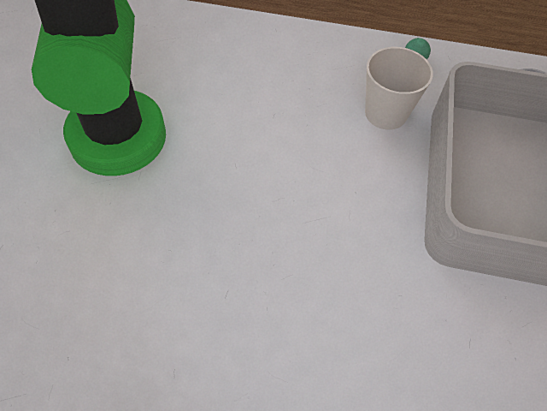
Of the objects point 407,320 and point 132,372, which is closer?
point 132,372

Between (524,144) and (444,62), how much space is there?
186 millimetres

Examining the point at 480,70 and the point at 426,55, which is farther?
the point at 426,55

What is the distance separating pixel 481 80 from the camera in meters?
0.73

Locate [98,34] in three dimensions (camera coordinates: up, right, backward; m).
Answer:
(0.177, -0.182, -0.541)

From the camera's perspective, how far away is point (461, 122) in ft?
2.50

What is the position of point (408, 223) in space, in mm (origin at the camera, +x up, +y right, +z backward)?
(-24, 175, -671)

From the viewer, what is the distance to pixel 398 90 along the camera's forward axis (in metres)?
0.77

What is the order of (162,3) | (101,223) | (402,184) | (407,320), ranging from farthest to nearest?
(162,3) > (402,184) > (101,223) > (407,320)

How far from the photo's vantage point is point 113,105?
59.7 centimetres

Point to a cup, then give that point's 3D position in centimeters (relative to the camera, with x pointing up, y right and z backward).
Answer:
(396, 77), at (18.5, 17.7, -75.2)

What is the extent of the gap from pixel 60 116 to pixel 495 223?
2.021 ft

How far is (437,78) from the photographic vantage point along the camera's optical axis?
81.2 cm

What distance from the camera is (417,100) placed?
0.70 meters

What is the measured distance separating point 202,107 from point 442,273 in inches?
16.00

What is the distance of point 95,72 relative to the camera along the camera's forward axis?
21.77 inches

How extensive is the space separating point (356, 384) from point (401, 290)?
4.93 inches

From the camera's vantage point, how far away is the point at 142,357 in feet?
1.87
